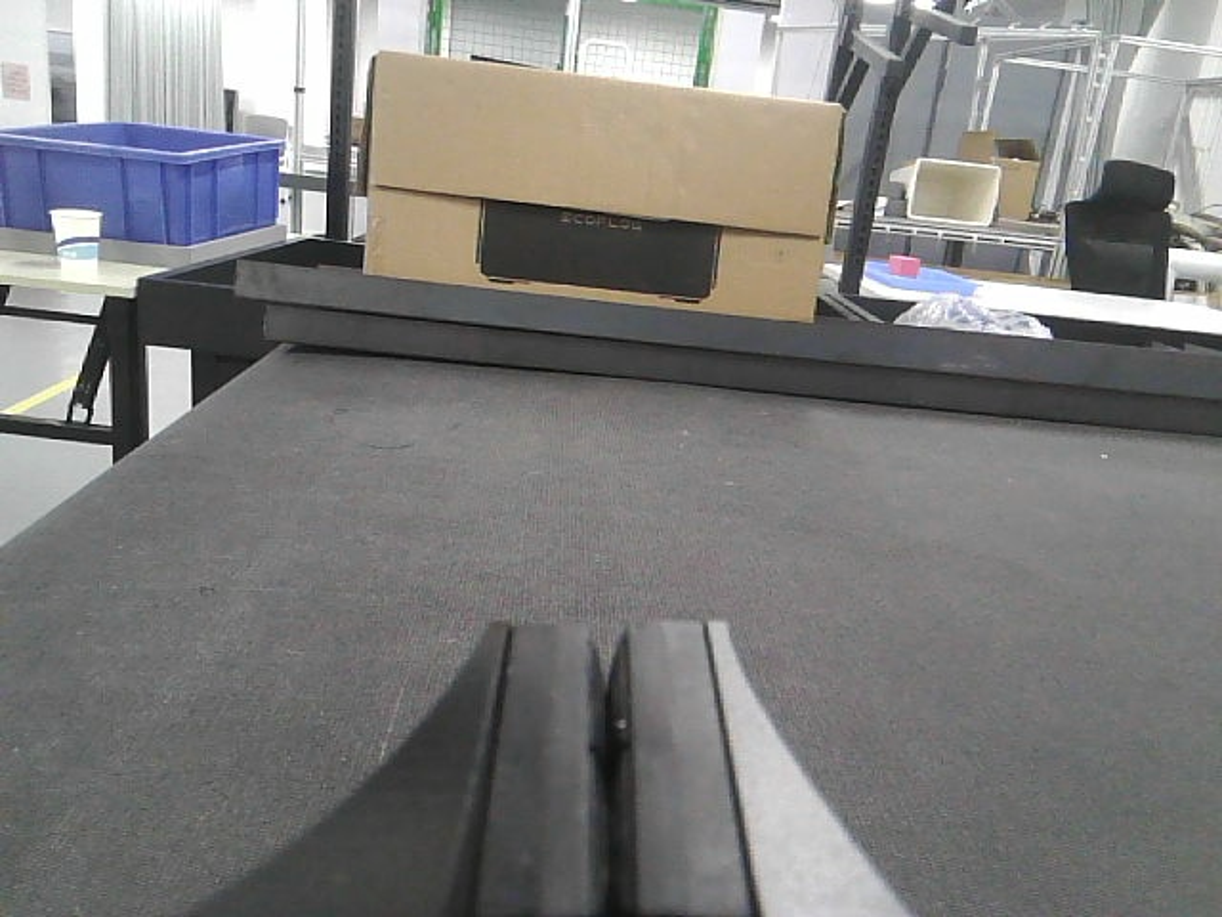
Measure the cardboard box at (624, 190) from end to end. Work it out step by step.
Physical span ~ 45.5 cm
Edge pixels: (369, 162), (832, 213)
Span in the image = sqrt((832 - 369)**2 + (213 - 162)**2) = 466 px
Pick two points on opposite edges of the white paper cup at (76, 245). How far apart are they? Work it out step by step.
Physical span ~ 9.0 cm
Edge pixels: (76, 209), (76, 272)
Span in the image = 272 - 209 = 63 px
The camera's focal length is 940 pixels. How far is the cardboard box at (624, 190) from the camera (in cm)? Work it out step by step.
Depth = focal length * physical span / span in the image = 940 * 45.5 / 466 = 91.8 cm
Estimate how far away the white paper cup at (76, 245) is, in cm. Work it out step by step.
Depth = focal length * physical span / span in the image = 940 * 9.0 / 63 = 134.3 cm
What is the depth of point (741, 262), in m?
0.95
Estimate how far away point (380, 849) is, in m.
0.07
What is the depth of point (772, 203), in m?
0.93
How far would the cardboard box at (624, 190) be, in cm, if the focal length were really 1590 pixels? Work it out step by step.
Depth = focal length * physical span / span in the image = 1590 * 45.5 / 466 = 155.2 cm
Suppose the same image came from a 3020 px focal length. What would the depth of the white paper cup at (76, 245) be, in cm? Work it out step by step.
Depth = focal length * physical span / span in the image = 3020 * 9.0 / 63 = 431.4 cm
